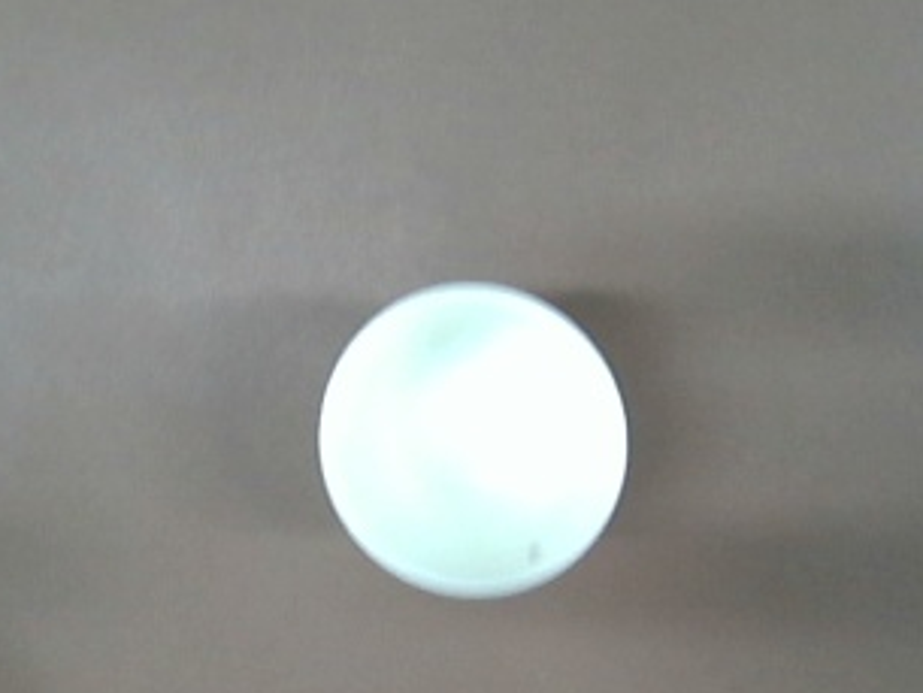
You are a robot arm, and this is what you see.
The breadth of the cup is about 3.1 inches.
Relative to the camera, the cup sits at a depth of 13.5 inches.
